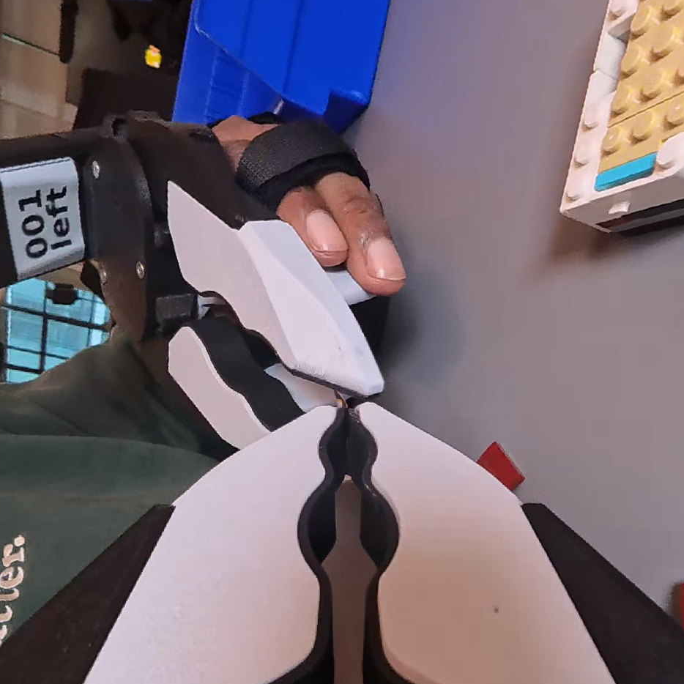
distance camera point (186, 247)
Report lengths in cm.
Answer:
18.9 centimetres
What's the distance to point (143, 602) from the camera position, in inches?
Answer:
2.9 inches
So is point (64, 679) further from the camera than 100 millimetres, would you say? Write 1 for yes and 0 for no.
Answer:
0
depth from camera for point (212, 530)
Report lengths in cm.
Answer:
8.7 centimetres
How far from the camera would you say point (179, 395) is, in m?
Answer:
0.220 metres
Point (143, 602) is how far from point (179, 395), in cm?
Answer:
15.1 centimetres
